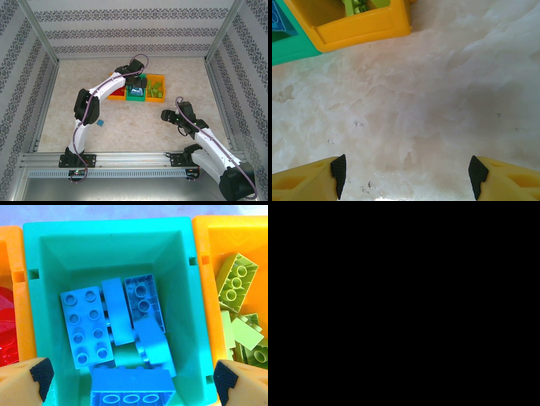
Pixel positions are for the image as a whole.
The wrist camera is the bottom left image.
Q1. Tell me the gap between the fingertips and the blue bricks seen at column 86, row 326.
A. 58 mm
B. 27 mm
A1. A

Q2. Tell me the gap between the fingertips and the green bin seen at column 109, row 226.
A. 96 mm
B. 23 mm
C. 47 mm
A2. A

